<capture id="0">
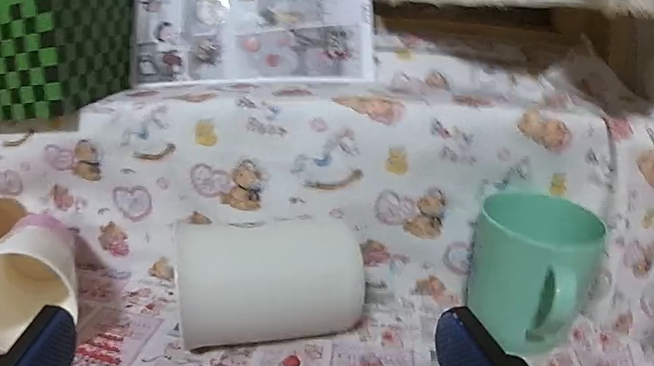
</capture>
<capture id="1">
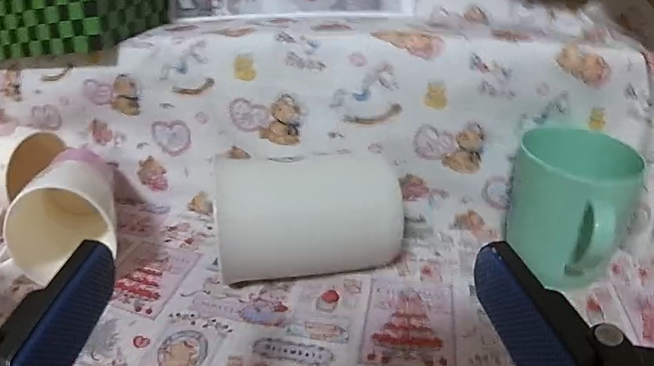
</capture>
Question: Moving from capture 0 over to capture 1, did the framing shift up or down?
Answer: down

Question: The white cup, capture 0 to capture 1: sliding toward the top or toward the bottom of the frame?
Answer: toward the top

